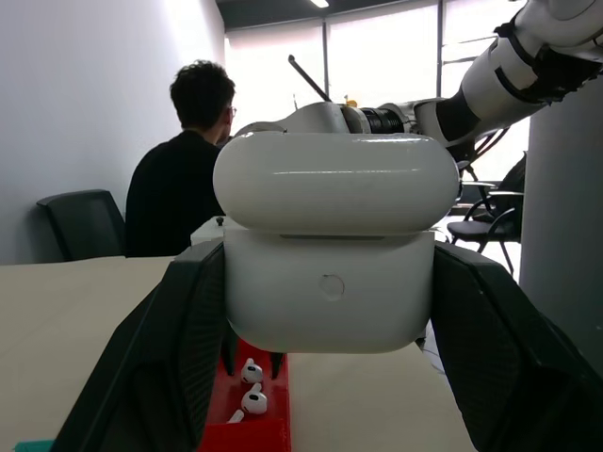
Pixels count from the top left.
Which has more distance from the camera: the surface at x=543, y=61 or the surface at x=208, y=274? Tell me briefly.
I think the surface at x=543, y=61.

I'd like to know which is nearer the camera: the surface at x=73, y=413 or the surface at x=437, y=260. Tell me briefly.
The surface at x=73, y=413 is in front.

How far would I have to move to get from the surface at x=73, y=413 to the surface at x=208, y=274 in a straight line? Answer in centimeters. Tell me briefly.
Somewhere around 3.4 cm.

